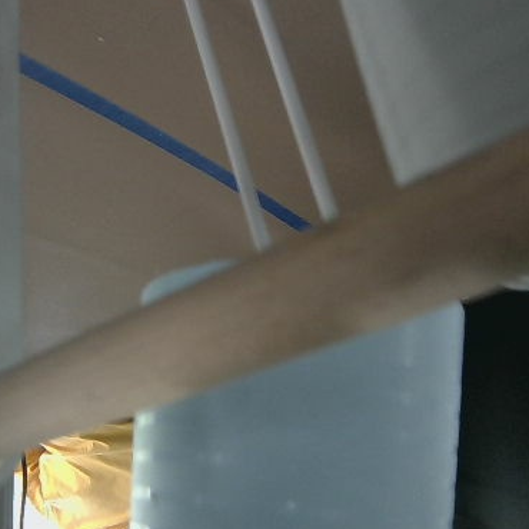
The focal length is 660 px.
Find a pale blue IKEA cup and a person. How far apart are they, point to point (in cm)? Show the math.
Pale blue IKEA cup: pixel (290, 468), depth: about 10.1 cm
Person: pixel (75, 482), depth: about 153.5 cm
Offset across the image: about 63.9 cm
Depth offset = 153.5 - 10.1 = 143.4 cm
Distance = sqrt(offset across the image^2 + depth offset^2) = sqrt(63.9^2 + 143.4^2) = 157.0 cm
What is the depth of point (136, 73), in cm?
28.3
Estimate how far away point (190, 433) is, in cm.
10.5
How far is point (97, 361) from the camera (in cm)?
8.6
